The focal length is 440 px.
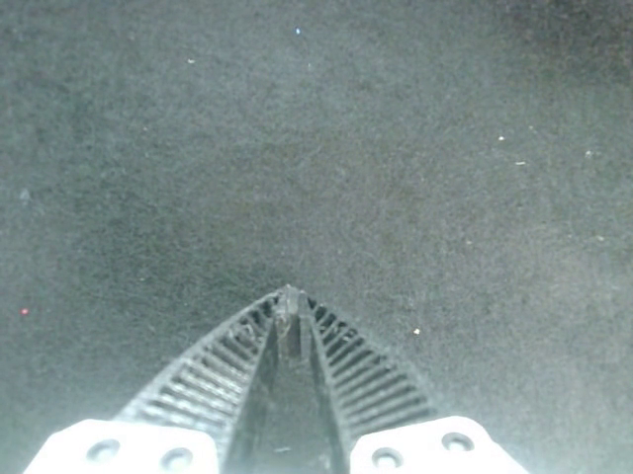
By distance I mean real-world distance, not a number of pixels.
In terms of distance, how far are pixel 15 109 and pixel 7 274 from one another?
0.223 ft

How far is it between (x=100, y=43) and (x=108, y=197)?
2.60 inches

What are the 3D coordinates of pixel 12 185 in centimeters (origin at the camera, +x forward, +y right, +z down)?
(17.9, -12.8, -2.1)

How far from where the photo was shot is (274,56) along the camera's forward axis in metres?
0.184

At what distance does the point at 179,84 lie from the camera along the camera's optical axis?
18.3 cm

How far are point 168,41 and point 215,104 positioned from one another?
34 millimetres

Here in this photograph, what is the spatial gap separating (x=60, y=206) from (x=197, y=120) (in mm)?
64

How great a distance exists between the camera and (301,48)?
0.185 meters

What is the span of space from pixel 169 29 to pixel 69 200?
0.267 feet

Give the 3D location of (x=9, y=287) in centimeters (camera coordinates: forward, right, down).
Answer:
(17.4, -12.6, 2.0)

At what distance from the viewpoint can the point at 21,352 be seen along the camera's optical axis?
0.560 ft

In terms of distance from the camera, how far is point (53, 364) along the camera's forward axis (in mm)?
170

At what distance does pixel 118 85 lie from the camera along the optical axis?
0.184 m

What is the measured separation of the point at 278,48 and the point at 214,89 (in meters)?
0.031

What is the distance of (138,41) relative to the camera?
186 mm

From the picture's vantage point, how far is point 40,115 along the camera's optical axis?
183 millimetres

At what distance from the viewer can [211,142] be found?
0.589 ft

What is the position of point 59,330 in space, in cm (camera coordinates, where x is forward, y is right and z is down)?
(17.2, -10.4, 3.6)
